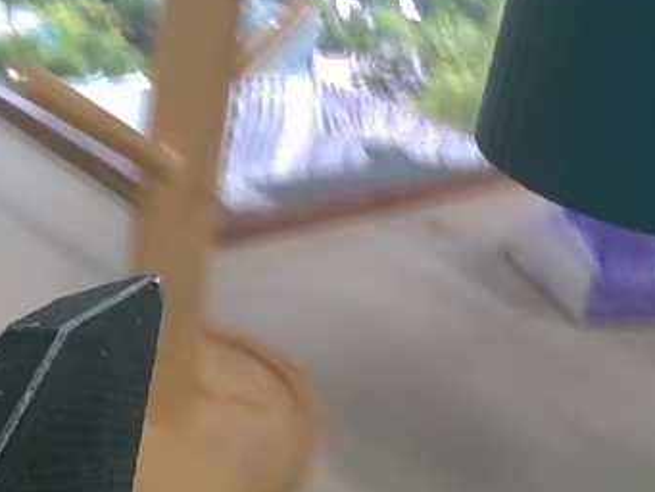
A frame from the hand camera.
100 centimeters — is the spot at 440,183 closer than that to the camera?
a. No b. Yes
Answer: b.
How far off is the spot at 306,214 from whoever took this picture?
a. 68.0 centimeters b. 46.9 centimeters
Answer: b.
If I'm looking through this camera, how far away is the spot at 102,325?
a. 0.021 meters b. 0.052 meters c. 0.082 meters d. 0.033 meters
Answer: c.
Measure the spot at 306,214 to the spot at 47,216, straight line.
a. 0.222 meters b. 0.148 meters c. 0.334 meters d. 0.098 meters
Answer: b.
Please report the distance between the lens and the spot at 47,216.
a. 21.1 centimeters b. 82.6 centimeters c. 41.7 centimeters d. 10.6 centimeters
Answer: c.
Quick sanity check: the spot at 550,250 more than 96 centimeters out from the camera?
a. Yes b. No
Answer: b.
